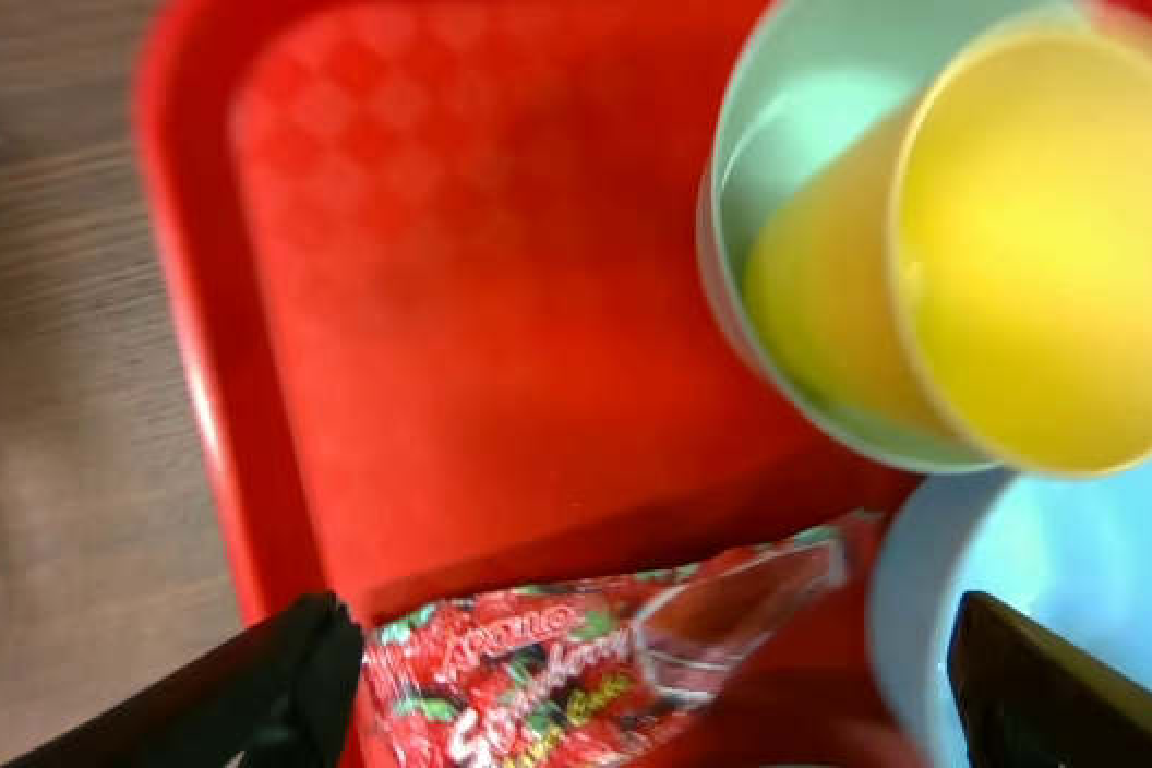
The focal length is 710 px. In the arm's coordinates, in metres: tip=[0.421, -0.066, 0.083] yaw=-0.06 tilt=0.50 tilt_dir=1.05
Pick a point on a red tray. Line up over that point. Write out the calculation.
Red tray: at (492, 420)
Going straight down, the gripper lands at: (569, 500)
Error right in the image: about -0.020 m
Error up in the image: about 0.022 m
Image right, in the arm's axes = (cos(yaw), sin(yaw)) = (cos(-0.06), sin(-0.06)) = (0.998, -0.060)
Image up, in the arm's axes = (-sin(yaw), cos(yaw)) = (0.060, 0.998)
Move = error right * image right + error up * image up = -0.020 * (0.998, -0.060) + 0.022 * (0.060, 0.998) = (-0.019, 0.023) m
New position = tip + move = (0.421, -0.066) + (-0.019, 0.023) = (0.402, -0.043) m
Length of the move = sqrt((-0.019)^2 + 0.023^2) = 0.030 m
Lined up already (within 0.02 m)? 0.030 >= 0.02, so no
